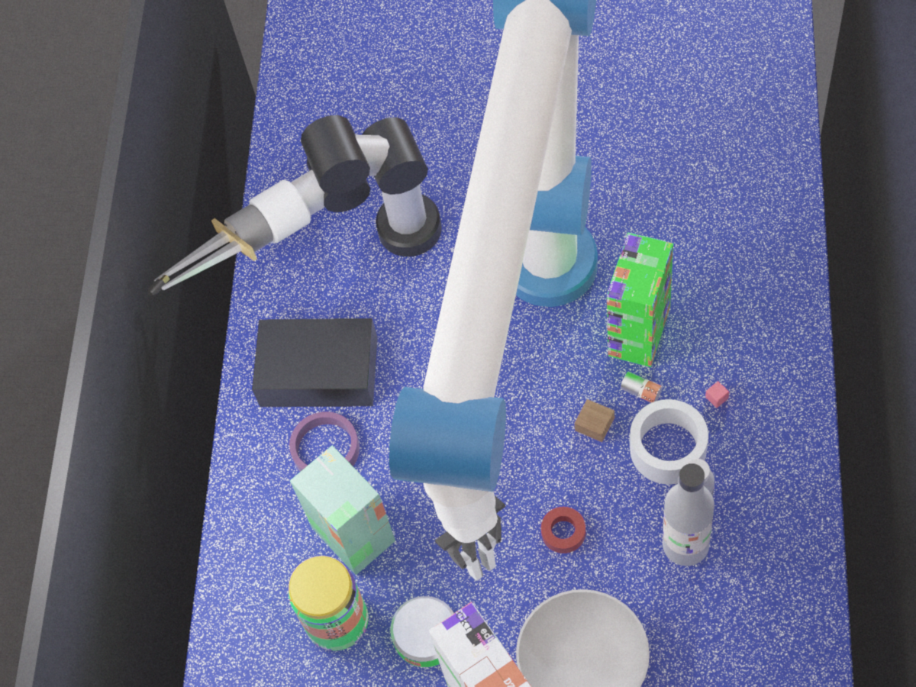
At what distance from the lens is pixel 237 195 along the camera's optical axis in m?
2.902

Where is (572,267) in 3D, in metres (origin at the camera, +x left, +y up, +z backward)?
(-0.160, 0.106, -2.341)

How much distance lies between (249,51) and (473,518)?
1843 millimetres

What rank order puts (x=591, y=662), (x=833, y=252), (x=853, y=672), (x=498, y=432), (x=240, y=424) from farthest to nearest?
1. (x=833, y=252)
2. (x=853, y=672)
3. (x=240, y=424)
4. (x=591, y=662)
5. (x=498, y=432)

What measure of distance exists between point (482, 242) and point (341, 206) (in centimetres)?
55.3

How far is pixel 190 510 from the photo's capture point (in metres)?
2.596

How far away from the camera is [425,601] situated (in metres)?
2.138

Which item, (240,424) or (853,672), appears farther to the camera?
(853,672)

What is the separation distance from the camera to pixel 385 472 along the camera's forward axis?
226.3 cm

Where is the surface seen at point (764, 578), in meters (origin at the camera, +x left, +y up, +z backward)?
(-0.391, -0.300, -2.149)

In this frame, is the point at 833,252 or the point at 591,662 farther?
the point at 833,252

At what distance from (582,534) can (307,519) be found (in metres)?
0.367

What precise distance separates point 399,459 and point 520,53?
494mm

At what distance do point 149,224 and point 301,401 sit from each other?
33.8 centimetres

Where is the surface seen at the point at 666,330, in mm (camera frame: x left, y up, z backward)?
(-287, 17, -2323)

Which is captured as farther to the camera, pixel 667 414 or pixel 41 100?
pixel 41 100

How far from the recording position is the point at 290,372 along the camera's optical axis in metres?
2.279

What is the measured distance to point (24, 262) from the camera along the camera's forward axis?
3312 millimetres

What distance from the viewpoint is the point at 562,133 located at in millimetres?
2108

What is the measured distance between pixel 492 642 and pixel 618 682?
0.318m

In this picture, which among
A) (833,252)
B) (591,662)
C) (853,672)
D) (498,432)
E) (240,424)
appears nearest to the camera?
(498,432)

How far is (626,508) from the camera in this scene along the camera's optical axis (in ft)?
7.246

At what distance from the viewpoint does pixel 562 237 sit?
7.387 feet
